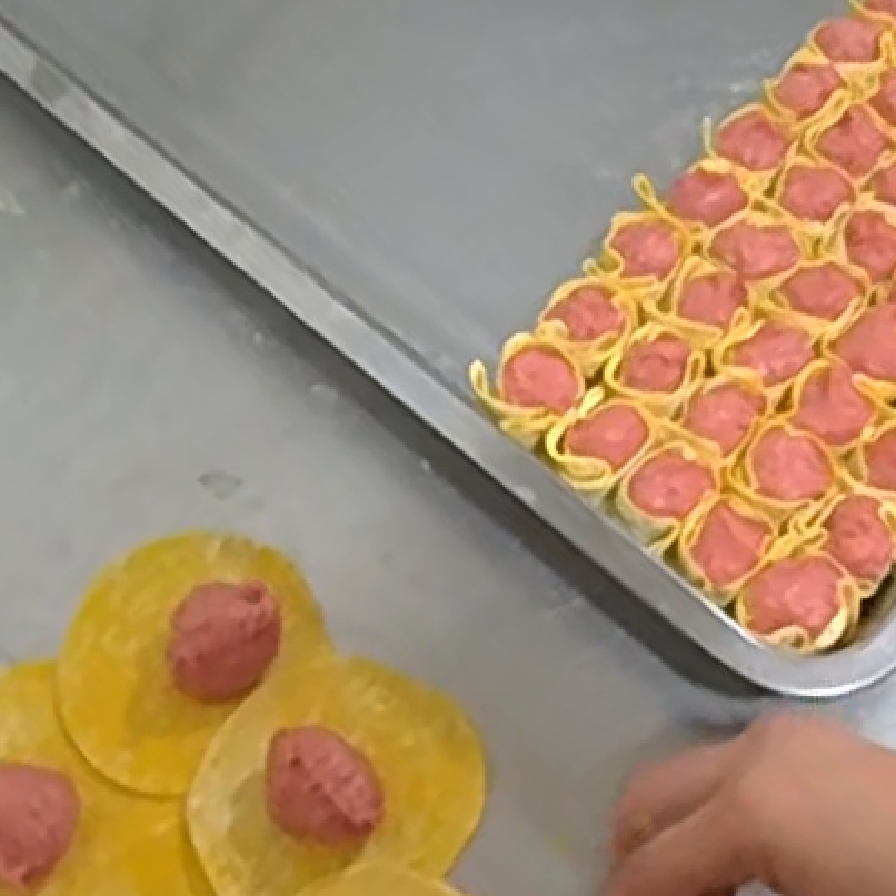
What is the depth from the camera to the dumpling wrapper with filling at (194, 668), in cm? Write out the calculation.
Edges: (277, 551), (86, 763)
True size across the view ~ 9.1 cm
Size in the image = sqrt((277 - 86)**2 + (763 - 551)**2) = 285 px
Focal length ~ 1490 px
Depth = focal length * true size / size in the image = 1490 * 9.1 / 285 = 47.6 cm
